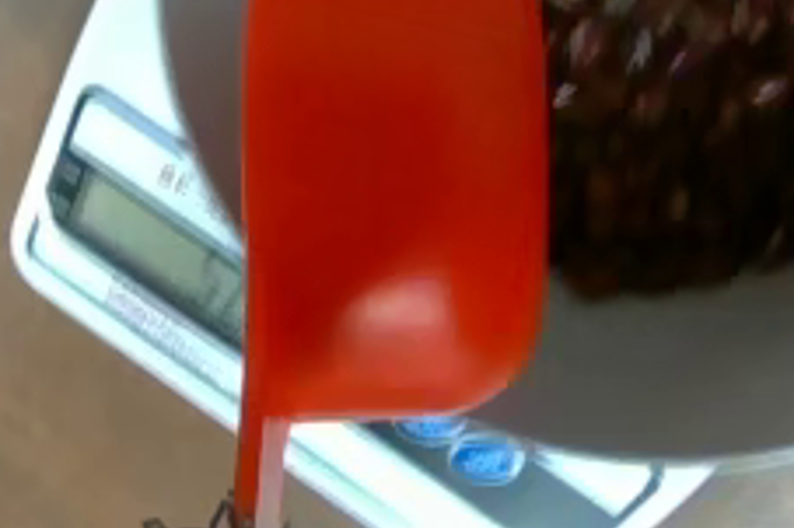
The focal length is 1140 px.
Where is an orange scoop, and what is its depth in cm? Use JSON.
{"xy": [397, 68], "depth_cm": 9.1}
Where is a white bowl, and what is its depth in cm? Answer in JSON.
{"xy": [767, 368], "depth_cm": 15.3}
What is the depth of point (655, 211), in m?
0.175
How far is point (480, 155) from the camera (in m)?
0.091
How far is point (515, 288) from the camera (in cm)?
9.3
